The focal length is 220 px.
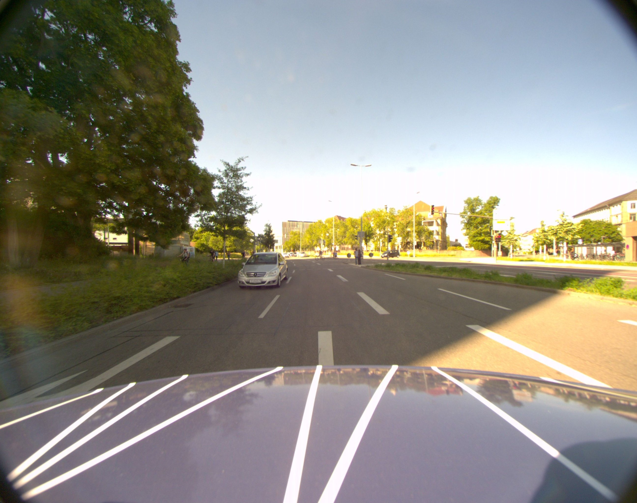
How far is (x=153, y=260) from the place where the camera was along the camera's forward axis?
21.7 metres

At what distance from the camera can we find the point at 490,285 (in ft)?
30.1

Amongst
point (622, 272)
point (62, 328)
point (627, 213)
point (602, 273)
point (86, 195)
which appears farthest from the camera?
point (627, 213)

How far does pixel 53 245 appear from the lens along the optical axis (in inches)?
784

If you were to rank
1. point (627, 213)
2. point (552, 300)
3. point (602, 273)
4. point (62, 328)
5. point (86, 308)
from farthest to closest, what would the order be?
point (627, 213)
point (602, 273)
point (552, 300)
point (86, 308)
point (62, 328)

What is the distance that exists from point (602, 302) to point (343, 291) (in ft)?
23.8

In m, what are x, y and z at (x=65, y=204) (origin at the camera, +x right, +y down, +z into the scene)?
(-12.70, -2.46, 11.19)

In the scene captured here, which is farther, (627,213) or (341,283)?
(627,213)

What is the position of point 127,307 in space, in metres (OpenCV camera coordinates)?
(-4.85, 1.34, 5.63)

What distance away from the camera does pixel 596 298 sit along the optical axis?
21.3ft

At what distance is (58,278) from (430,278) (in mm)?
18670

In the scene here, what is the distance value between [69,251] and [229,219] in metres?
18.2

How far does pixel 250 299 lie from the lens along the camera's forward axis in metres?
8.31

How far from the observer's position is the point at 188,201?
16.2 m

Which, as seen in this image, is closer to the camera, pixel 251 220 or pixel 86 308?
pixel 86 308

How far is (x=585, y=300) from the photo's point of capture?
634 centimetres

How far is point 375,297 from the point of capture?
777cm

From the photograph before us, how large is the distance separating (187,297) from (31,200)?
825cm

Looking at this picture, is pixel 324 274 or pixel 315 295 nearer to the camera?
pixel 315 295

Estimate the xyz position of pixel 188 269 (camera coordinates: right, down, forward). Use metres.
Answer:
(-6.09, 0.69, 10.39)

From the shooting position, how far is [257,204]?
14834mm

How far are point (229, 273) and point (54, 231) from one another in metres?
16.4

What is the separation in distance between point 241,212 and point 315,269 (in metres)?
9.62
